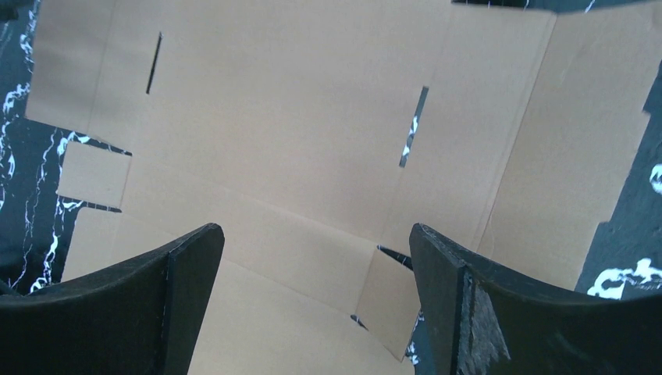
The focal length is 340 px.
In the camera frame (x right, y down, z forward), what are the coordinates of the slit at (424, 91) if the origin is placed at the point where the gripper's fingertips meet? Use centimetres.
(7.5, -8.9, 9.4)
